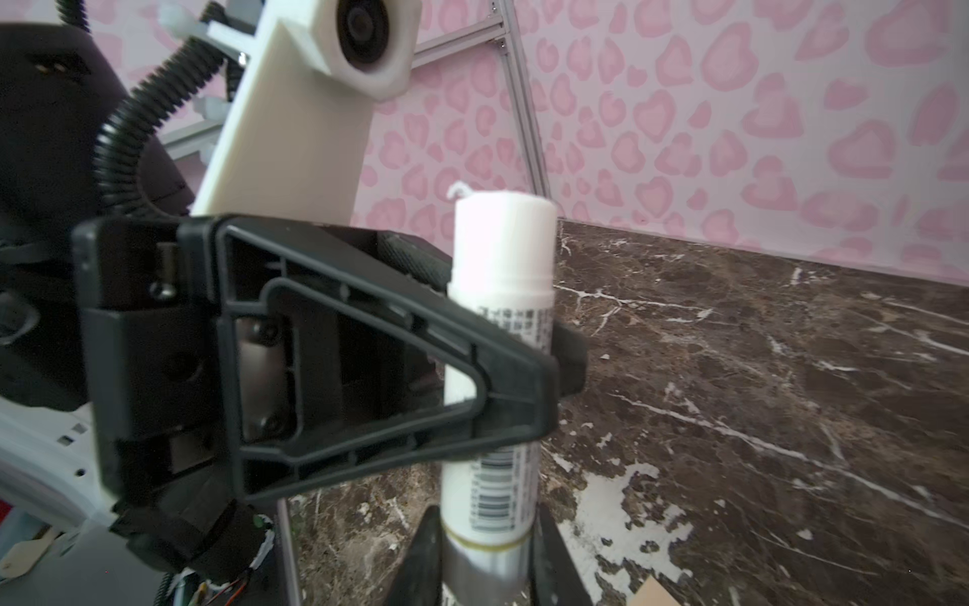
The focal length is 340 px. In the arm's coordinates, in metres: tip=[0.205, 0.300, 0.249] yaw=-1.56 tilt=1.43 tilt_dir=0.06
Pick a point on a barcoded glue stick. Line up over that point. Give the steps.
Barcoded glue stick: at (502, 270)
Spot straight below the gripper: (478, 498)
Gap right in the picture: about 0.025 m
Gap up in the picture: about 0.016 m
Picture right, in the arm's axes = (cos(yaw), sin(yaw)) = (cos(-1.56), sin(-1.56)) = (0.011, -1.000)
Picture up, in the arm's axes = (-sin(yaw), cos(yaw)) = (1.000, 0.011)
Move = gap right * picture right + gap up * picture up = 0.025 * (0.011, -1.000) + 0.016 * (1.000, 0.011) = (0.016, -0.025) m
Target = tip + move = (0.205, 0.300) + (0.016, -0.025) = (0.221, 0.275) m
Length of the move = sqrt(0.016^2 + (-0.025)^2) = 0.030 m
Lined up before moving (within 0.02 m)? 0.030 >= 0.02, so no
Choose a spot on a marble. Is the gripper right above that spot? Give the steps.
Marble: at (755, 457)
Spot straight below the gripper: (478, 498)
Gap right in the picture: about 0.173 m
Gap up in the picture: about 0.122 m
Picture right, in the arm's axes = (cos(yaw), sin(yaw)) = (cos(-1.56), sin(-1.56)) = (0.011, -1.000)
Picture up, in the arm's axes = (-sin(yaw), cos(yaw)) = (1.000, 0.011)
Move = gap right * picture right + gap up * picture up = 0.173 * (0.011, -1.000) + 0.122 * (1.000, 0.011) = (0.124, -0.172) m
Target = tip + move = (0.205, 0.300) + (0.124, -0.172) = (0.329, 0.128) m
Length of the move = sqrt(0.124^2 + (-0.172)^2) = 0.212 m
Lined up (within 0.02 m)? 0.212 >= 0.02, so no
